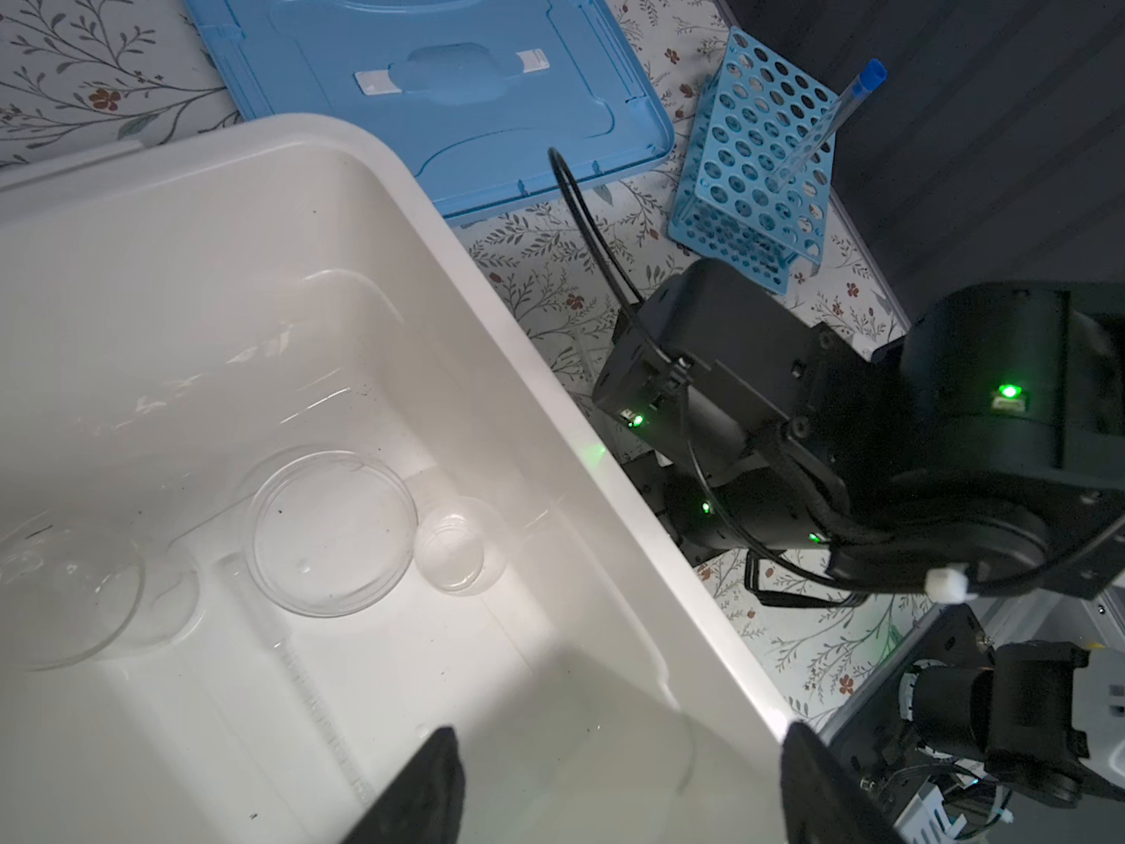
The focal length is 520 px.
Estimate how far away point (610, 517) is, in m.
0.208
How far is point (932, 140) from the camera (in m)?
0.537
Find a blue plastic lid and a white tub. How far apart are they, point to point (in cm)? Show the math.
Blue plastic lid: at (478, 83), depth ≈ 43.0 cm
White tub: at (135, 313), depth ≈ 20.2 cm
Gap in the image plane ≈ 24.9 cm
Depth gap = 43.0 - 20.2 = 22.8 cm
Total distance = √(gap in the image plane² + depth gap²) = √(24.9² + 22.8²) = 33.8 cm
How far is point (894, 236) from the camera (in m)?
0.607
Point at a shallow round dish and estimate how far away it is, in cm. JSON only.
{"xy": [329, 541], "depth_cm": 31.3}
